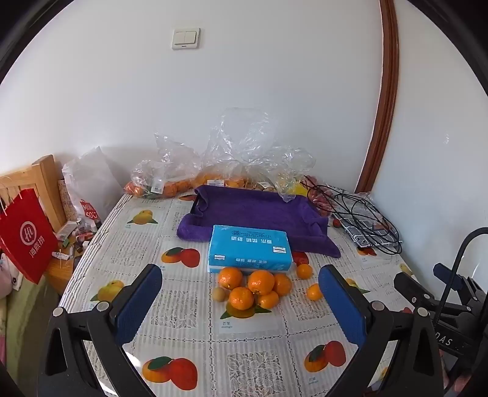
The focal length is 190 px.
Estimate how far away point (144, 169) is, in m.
0.46
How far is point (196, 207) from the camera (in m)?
0.47
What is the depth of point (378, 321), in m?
0.05
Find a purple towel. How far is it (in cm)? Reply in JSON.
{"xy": [216, 205], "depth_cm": 53.8}
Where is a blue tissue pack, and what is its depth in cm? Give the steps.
Position in the image: (249, 250)
Opposite edges: (209, 248), (290, 251)
Apparent size = √((290 - 209)² + (251 - 248)²) = 81 px
Real size ≈ 15.3 cm
Depth = focal length · real size / apparent size = 190 · 15.3 / 81 = 35.9 cm
